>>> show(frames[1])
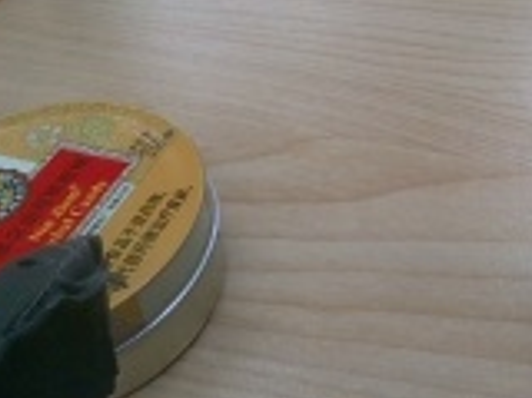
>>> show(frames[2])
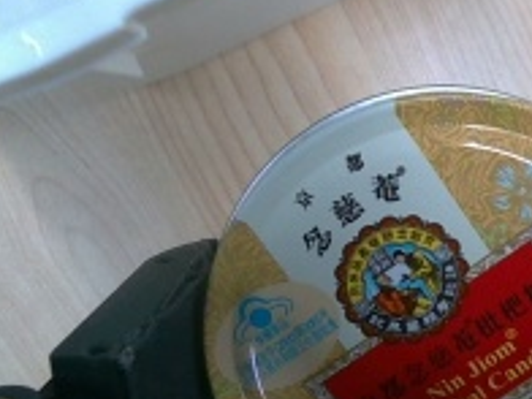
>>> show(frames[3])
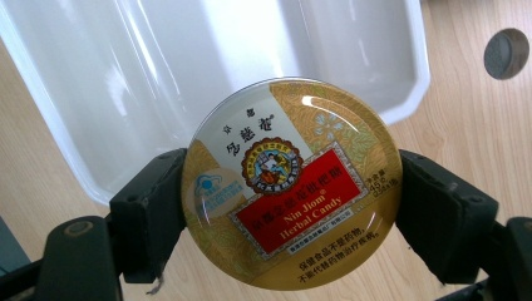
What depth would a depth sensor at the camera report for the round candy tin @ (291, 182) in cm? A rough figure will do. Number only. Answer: 8
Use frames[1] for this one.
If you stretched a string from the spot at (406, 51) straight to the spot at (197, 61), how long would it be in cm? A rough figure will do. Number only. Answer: 6
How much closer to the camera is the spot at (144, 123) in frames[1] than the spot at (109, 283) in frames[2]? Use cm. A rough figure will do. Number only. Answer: 8
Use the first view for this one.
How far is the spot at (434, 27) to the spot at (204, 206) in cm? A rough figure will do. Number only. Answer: 11
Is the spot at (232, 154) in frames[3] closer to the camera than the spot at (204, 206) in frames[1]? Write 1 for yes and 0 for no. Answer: 1
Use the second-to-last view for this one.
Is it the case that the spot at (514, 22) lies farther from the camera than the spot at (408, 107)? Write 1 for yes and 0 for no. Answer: 1
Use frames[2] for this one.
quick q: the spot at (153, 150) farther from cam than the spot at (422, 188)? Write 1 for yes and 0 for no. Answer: 1
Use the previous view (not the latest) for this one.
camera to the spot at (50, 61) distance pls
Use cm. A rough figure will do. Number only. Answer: 11
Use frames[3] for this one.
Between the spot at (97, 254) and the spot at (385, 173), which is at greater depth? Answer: spot at (385, 173)
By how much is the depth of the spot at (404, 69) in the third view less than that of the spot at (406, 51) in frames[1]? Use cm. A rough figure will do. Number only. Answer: 6
